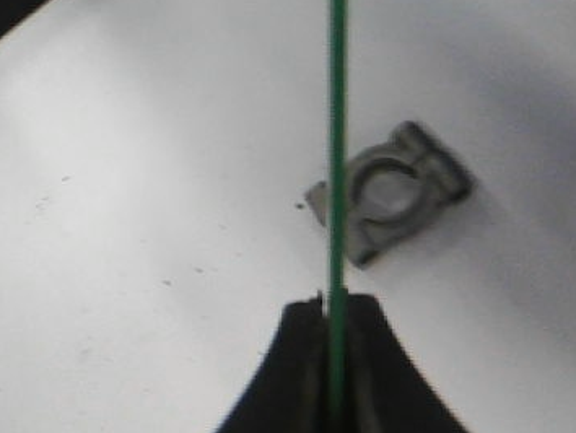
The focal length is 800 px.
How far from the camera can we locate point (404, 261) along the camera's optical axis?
0.30 m

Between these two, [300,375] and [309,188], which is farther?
[309,188]

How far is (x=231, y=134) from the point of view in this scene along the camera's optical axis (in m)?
0.35

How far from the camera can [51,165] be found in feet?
1.26

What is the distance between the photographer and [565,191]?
0.935 ft

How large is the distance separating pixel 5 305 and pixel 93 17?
0.510 ft

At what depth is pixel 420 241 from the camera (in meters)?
0.30

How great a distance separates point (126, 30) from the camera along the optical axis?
405mm

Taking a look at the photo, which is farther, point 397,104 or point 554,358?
point 397,104

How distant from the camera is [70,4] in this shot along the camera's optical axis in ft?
1.41

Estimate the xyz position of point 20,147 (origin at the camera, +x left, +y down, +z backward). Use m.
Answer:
(0.130, -0.034, -0.396)

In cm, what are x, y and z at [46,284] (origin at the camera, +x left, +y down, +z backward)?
(10.4, 2.8, -35.5)

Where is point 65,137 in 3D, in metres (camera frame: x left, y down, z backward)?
(0.106, -0.038, -0.388)

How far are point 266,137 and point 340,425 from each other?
0.830 ft

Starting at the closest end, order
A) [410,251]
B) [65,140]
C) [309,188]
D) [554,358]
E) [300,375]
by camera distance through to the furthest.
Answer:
[300,375], [554,358], [410,251], [309,188], [65,140]

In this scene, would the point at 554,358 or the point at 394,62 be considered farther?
the point at 394,62

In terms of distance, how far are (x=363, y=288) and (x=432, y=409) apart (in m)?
0.21

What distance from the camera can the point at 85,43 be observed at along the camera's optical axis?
412 mm

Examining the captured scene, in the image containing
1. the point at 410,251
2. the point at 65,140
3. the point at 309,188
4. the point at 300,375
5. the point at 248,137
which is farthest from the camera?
the point at 65,140

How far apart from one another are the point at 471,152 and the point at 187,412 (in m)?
0.14

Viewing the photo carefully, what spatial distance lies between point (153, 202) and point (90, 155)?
0.05 metres

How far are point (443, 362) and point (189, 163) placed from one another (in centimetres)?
14.2

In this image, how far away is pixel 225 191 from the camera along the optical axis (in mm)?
341
